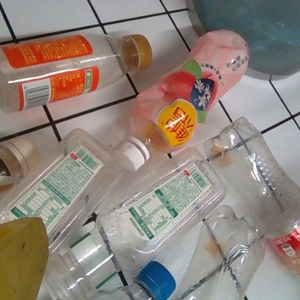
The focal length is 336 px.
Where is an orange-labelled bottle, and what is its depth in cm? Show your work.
Pixel: (53, 69)
Endpoints: (63, 35), (75, 96)
Apparent size = sqrt((75 - 63)**2 + (96 - 35)**2) = 62 px
Actual size ~ 5.7 cm
Distance = focal length * actual size / apparent size = 336 * 5.7 / 62 = 30.9 cm
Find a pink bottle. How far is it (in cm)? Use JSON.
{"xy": [193, 90], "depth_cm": 33.0}
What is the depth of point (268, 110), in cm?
45.1
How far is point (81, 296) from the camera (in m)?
0.247
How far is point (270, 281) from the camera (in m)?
0.348
